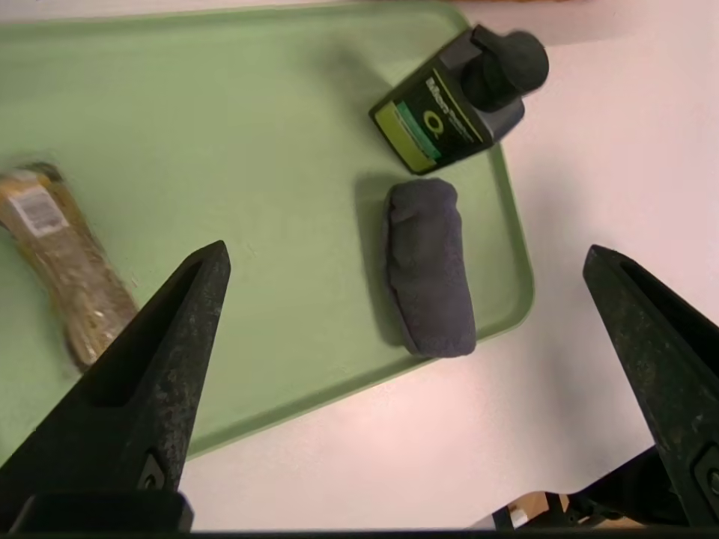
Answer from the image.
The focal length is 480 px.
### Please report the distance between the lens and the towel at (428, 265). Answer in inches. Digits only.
12.6

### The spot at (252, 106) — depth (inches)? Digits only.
13.0

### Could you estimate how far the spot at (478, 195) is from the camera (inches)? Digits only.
15.6

